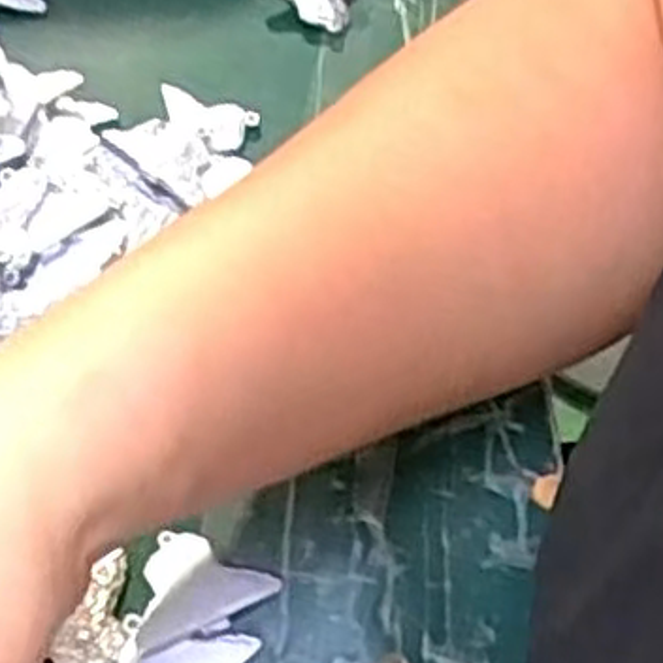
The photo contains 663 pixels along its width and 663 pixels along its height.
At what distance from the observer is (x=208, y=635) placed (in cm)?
29.2

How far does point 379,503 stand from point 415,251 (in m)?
0.075

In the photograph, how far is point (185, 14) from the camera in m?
0.391

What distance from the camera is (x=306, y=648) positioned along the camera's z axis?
29.5 cm

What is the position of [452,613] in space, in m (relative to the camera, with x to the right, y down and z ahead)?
(0.029, 0.067, 0.304)

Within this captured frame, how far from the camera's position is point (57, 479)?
0.721 ft

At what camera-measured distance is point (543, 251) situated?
28.2 cm

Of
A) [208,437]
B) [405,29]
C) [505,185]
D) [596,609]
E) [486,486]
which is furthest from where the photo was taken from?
[405,29]

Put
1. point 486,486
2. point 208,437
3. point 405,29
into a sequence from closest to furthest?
point 208,437 → point 486,486 → point 405,29

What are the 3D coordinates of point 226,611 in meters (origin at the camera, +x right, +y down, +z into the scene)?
(-0.025, 0.065, 0.296)

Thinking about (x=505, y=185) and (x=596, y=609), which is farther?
(x=505, y=185)

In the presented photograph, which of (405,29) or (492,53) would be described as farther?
(405,29)

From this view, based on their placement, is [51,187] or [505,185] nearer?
[505,185]

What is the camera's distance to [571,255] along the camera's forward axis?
0.937 feet

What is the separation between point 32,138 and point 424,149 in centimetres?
12.2

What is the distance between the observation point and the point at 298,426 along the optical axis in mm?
260

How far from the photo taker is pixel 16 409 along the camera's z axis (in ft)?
0.721

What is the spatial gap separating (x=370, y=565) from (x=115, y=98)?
0.160 m

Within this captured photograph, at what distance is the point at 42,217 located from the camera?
32.8 cm

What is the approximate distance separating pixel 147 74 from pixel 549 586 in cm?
22.1

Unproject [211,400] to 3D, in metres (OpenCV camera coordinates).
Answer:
(-0.023, 0.013, 0.240)

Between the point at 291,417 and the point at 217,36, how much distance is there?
0.173 metres

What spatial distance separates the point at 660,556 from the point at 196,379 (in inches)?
3.63
